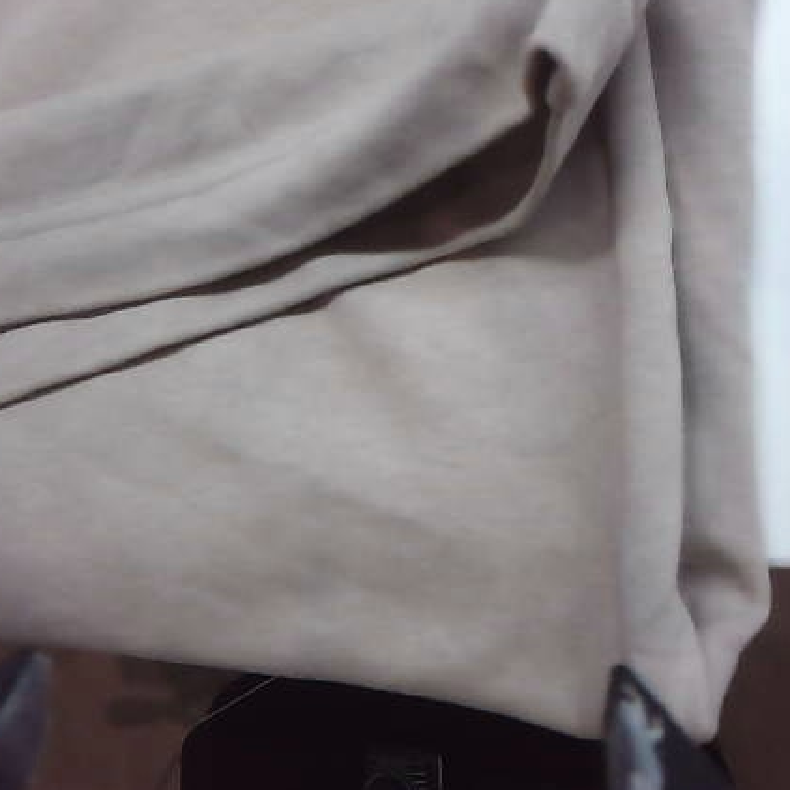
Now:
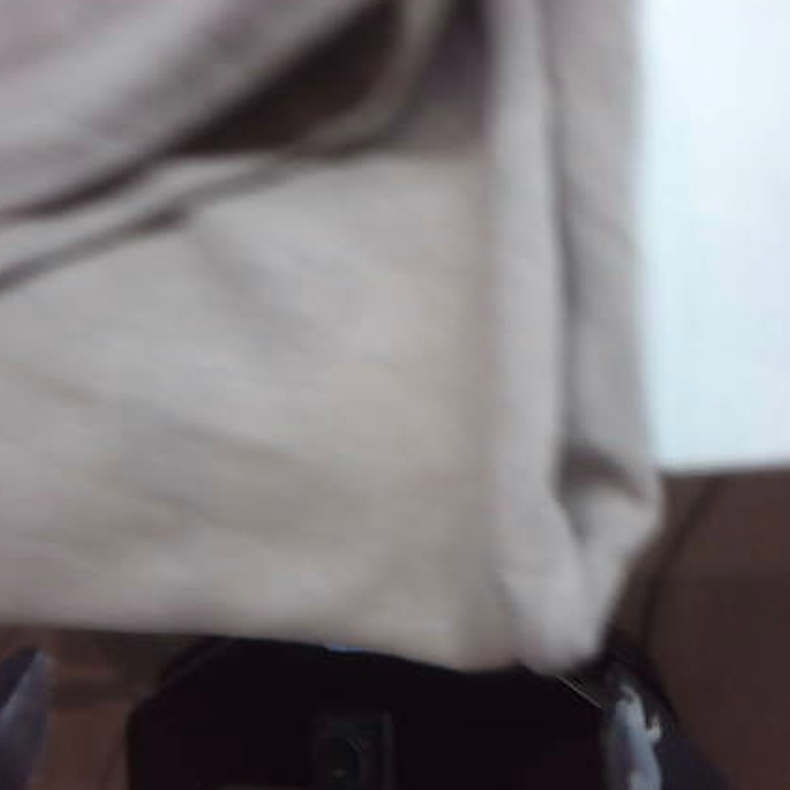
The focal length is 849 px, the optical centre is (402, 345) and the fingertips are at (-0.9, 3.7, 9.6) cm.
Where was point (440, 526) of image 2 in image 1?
[564, 602]
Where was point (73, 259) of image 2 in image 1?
[232, 334]
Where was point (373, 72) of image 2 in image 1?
[513, 189]
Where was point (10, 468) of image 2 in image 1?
[168, 518]
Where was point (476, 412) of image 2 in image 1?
[599, 500]
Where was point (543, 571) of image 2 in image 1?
[667, 656]
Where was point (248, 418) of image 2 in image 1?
[386, 489]
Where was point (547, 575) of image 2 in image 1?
[670, 659]
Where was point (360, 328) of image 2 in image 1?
[492, 413]
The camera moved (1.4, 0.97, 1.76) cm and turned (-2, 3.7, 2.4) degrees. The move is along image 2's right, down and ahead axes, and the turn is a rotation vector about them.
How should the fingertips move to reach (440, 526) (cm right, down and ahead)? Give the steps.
Same point in image 1: (564, 602)
Lens distortion: small
With the camera's turn undone = (564, 602) rotated by (2, -3.7, -2.4) degrees = (516, 562)
Disparity in x = 516 - 440 = 76 px
Pixels from centre = 516 - 402 = 114 px
Depth = (focal length * move right - pixels from centre * move ahead) / disparity = (849 * 1.4 - 114 * 1.76) / 76 = (1188.6 - 200.64) / 76 = 987.96 / 76 = 13.0 cm
Right of the camera = (x - centre x) * depth / focal length = (440 - 402) * 13.0 / 849 = 0.6 cm
Down from the camera = (y - centre y) * depth / focal length = (526 - 345) * 13.0 / 849 = 2.8 cm
Offset = (right, down, depth) - fingertips = (0.6, 2.8, 13.0) - (-0.9, 3.7, 9.6) = (1.5, -0.9, 3.4) cm
Would closing now pinch that exact spot? no
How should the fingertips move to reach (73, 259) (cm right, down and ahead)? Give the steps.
Same point in image 1: (232, 334)
Lens distortion: small
With the camera's turn undone = (232, 334) rotated by (2, -3.7, -2.4) degrees = (173, 312)
Disparity in x = 173 - 73 = 100 px
Pixels from centre = 173 - 402 = -229 px
Depth = (focal length * move right - pixels from centre * move ahead) / disparity = (849 * 1.4 - (-229) * 1.76) / 100 = (1188.6 - (-403.04)) / 100 = 1591.64 / 100 = 15.9 cm
Right of the camera = (x - centre x) * depth / focal length = (73 - 402) * 15.9 / 849 = -6.2 cm
Down from the camera = (y - centre y) * depth / focal length = (259 - 345) * 15.9 / 849 = -1.6 cm
Offset = (right, down, depth) - fingertips = (-6.2, -1.6, 15.9) - (-0.9, 3.7, 9.6) = (-5.3, -5.3, 6.3) cm
Would closing now pinch that exact spot? no
